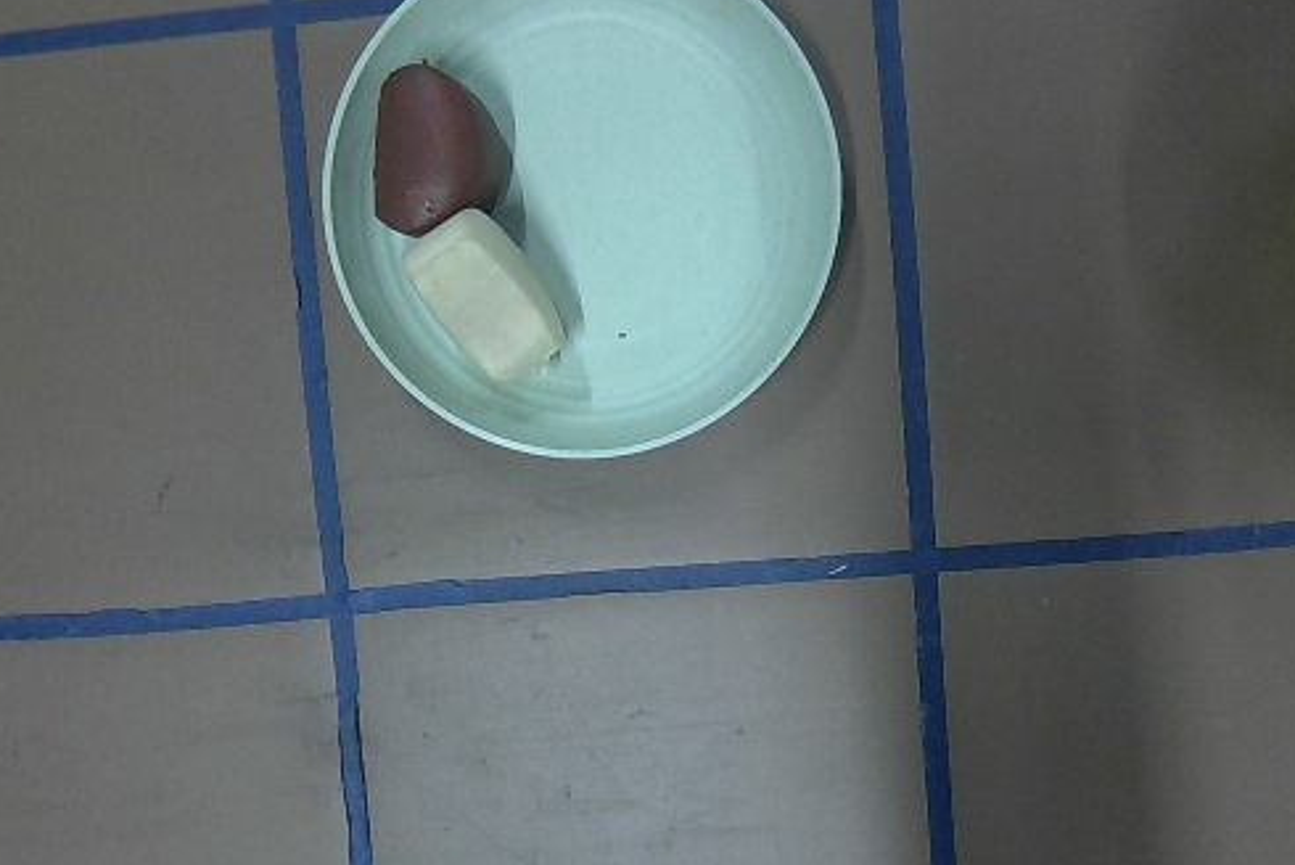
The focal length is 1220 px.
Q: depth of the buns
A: ~45.2 centimetres.
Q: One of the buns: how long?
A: ~6.4 centimetres.
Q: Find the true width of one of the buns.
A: ~4.0 centimetres.
